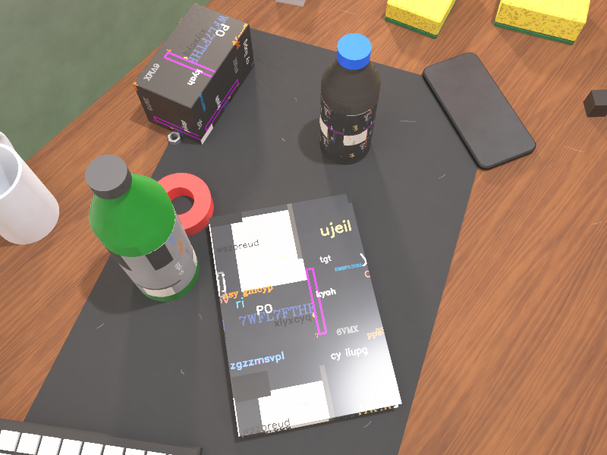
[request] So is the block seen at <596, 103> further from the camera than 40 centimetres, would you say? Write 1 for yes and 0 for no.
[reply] 1
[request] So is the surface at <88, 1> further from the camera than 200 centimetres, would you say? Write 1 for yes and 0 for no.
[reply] 0
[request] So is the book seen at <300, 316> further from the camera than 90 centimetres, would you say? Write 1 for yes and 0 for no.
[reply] 0
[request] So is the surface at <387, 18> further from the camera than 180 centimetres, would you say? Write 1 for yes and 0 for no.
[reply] 0
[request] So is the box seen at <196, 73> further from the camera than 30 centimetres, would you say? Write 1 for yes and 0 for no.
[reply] 1
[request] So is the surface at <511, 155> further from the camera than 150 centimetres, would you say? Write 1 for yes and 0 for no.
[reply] 0
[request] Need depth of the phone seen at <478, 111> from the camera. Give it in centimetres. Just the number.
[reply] 68.3
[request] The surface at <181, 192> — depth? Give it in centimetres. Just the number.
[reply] 64.5
